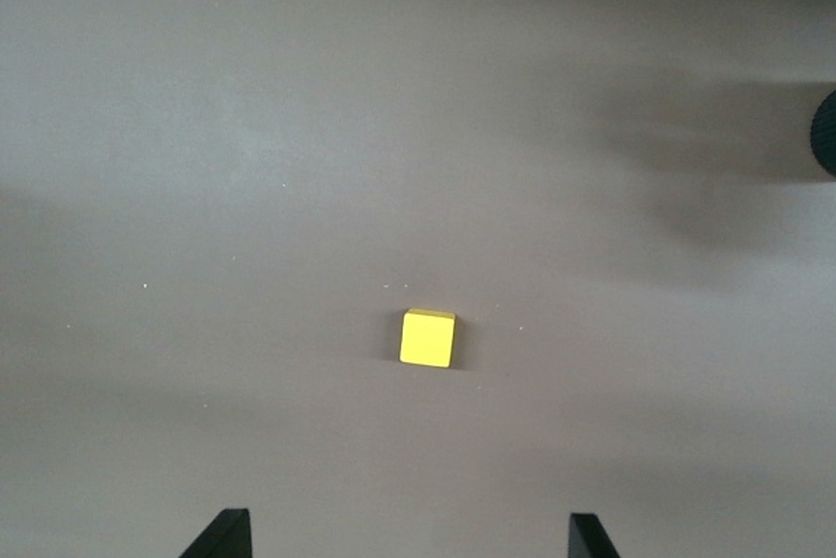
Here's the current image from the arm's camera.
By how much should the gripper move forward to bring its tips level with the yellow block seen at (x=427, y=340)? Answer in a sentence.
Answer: Along the gripper's pointing direction, the yellow block seen at (x=427, y=340) lies ahead of the fingertips by 38.0 centimetres.
